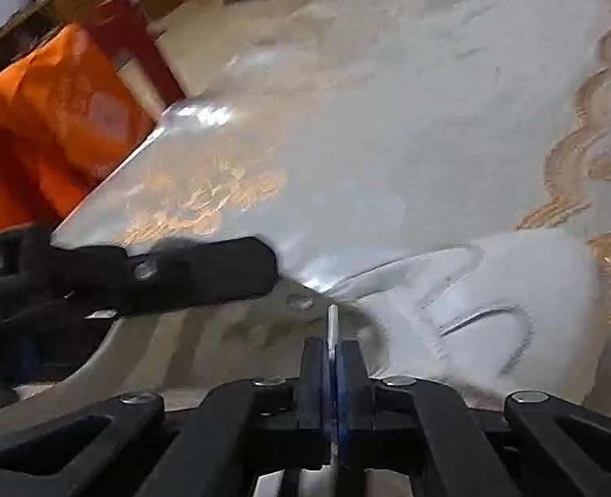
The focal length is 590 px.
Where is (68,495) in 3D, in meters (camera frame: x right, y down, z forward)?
(-0.027, 0.029, 0.062)

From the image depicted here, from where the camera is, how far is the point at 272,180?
1.190 ft

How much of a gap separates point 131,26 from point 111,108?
159 mm

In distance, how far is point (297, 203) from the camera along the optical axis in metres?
0.334

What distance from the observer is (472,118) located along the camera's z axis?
12.83 inches

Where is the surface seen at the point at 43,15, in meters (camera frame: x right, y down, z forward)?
(-1.725, -1.482, 3.447)

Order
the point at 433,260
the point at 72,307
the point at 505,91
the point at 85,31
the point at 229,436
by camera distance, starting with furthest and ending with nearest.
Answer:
the point at 85,31
the point at 505,91
the point at 433,260
the point at 72,307
the point at 229,436

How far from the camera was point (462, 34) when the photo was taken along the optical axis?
0.406 meters

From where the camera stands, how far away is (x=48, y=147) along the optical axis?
0.863 m

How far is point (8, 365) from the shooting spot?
198 millimetres

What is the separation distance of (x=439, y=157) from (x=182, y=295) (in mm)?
183

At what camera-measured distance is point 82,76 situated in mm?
857

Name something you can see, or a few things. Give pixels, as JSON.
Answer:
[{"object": "thin white shoelace", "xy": [332, 329]}]

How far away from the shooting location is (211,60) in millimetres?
2883

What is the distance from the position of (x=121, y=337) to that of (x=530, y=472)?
0.141m

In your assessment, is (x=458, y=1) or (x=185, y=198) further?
(x=458, y=1)

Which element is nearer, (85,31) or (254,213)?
(254,213)

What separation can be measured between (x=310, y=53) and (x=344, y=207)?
22.2cm
